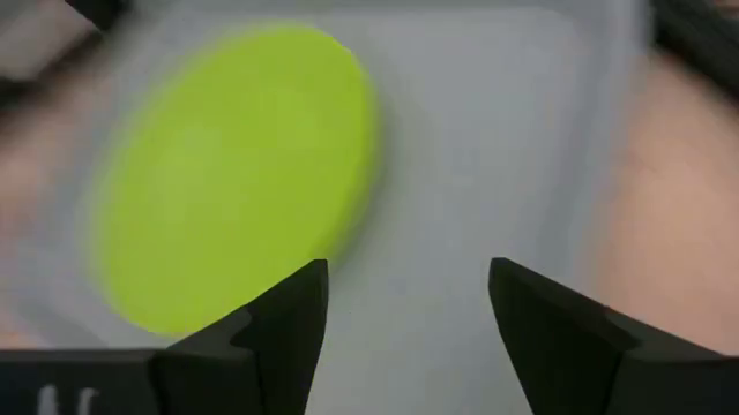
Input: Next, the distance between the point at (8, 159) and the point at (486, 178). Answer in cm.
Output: approx. 50.0 cm
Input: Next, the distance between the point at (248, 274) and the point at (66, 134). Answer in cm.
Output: approx. 30.5 cm
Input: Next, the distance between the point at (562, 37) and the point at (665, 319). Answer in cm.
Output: approx. 17.0 cm
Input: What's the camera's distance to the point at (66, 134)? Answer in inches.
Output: approx. 15.1 in
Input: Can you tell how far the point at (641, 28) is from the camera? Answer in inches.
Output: approx. 8.3 in
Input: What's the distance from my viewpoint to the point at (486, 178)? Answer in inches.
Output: approx. 8.5 in
